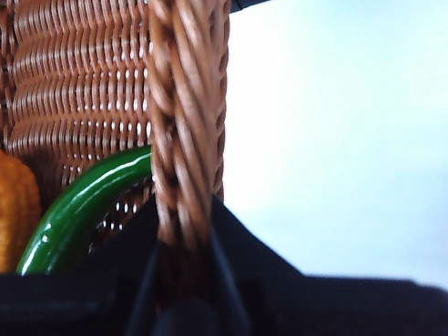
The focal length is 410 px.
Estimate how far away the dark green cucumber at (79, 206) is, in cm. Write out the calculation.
Physical size: about 1.7 cm
Opposite edges: (63, 192), (98, 223)
Size in the image = sqrt((98 - 63)^2 + (223 - 192)^2) = 47 px
Distance from the camera = focal length * physical size / size in the image = 410 * 1.7 / 47 = 14.8 cm
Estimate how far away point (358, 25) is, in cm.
38.6
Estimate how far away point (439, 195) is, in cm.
28.8
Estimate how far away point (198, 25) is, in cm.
9.5
